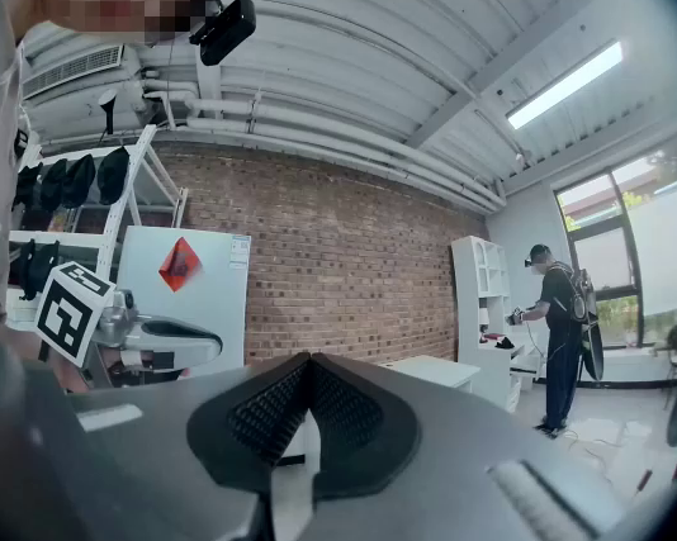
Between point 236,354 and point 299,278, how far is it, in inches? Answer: About 30.5 inches
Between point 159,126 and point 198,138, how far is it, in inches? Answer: About 14.6 inches
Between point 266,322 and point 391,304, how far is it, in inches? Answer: About 39.6 inches
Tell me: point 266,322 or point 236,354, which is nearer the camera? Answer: Point 236,354
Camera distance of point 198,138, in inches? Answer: About 43.3 inches
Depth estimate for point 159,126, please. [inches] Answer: About 35.1 inches
